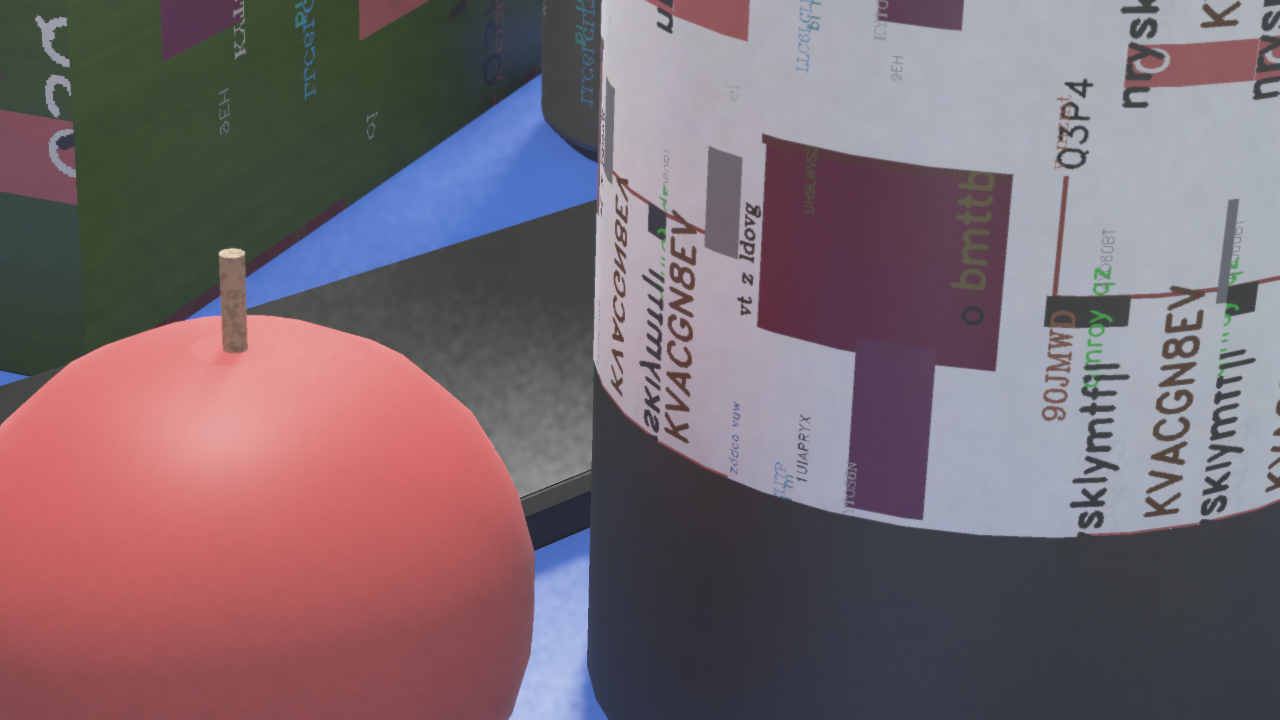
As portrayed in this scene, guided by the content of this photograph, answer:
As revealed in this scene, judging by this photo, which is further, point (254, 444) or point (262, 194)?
point (262, 194)

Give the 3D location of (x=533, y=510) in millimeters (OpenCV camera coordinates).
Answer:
(-14, 19, 346)

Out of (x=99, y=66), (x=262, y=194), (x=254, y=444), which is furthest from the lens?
(x=262, y=194)

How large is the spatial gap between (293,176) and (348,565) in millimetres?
194

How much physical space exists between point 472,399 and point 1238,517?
128 millimetres

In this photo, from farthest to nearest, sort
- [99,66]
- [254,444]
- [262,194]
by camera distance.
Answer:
[262,194]
[99,66]
[254,444]

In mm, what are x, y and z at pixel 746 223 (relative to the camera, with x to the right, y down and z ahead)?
(11, -14, 269)

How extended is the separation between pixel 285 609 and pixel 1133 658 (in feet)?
0.289

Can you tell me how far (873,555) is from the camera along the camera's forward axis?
0.900 ft

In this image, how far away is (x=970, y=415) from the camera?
0.266 metres

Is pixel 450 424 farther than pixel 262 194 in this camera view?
No

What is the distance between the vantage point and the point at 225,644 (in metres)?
0.250

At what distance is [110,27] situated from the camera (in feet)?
1.246

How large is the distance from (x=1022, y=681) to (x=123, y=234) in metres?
0.170

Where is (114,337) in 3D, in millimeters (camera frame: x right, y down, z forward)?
(-77, -3, 395)

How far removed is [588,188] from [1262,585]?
0.697 feet

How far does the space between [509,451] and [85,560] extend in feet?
0.364

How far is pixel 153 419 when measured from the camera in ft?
0.848

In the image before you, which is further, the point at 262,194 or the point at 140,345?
the point at 262,194

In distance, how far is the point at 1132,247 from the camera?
0.259 metres

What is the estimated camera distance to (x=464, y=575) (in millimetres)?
262

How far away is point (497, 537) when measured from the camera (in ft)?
0.880

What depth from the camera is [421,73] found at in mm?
479
